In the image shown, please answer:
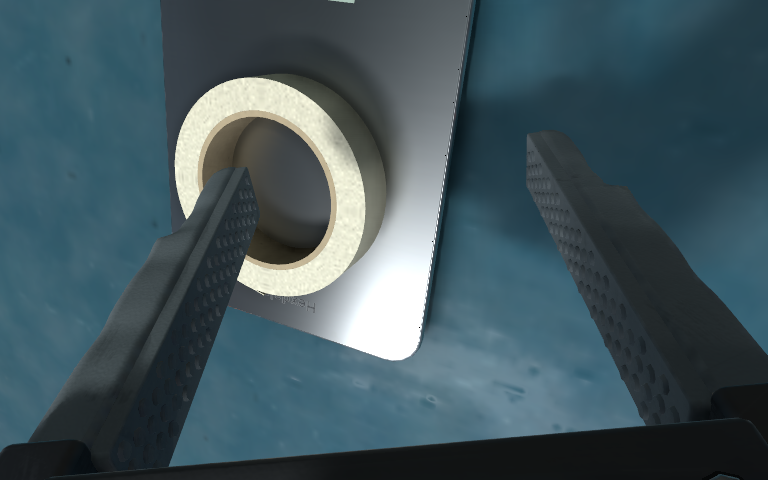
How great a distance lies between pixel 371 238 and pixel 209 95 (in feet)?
0.347

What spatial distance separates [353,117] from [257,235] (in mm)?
93

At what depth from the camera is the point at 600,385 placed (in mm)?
290

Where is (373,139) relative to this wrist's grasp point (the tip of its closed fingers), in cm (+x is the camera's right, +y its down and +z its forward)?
(-0.6, -3.0, 10.7)

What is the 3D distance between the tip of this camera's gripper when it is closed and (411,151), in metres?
0.105

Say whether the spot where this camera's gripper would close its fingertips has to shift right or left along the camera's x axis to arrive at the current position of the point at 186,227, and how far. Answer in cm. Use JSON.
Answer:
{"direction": "left", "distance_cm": 4.9}

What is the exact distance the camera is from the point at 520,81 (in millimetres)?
256

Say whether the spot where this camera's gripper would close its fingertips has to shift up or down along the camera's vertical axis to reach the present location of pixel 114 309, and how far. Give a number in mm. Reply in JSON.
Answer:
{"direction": "down", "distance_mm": 33}

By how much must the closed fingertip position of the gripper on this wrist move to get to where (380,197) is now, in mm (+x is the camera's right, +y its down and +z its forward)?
(-3, -2, 108)

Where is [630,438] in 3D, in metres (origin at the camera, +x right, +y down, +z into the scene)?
(0.026, 0.021, 0.060)

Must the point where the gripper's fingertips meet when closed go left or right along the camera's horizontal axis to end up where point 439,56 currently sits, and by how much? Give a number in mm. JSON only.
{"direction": "right", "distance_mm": 23}

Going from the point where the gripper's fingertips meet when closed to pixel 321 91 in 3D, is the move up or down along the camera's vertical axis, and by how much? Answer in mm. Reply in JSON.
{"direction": "up", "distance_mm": 51}

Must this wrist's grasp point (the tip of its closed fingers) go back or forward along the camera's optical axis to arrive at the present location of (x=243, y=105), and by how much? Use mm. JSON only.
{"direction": "forward", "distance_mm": 101}

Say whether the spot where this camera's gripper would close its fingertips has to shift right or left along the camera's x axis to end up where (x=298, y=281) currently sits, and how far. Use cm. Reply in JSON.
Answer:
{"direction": "left", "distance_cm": 4.6}

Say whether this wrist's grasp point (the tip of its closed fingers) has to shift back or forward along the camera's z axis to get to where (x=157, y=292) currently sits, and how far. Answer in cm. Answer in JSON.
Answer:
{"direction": "back", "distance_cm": 5.5}

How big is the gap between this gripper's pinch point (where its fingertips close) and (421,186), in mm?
107

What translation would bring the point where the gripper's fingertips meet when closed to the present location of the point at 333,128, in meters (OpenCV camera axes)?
(-0.024, -0.031, 0.086)

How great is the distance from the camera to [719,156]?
235mm

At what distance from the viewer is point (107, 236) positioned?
1.318 ft

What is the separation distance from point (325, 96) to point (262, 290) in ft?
0.357
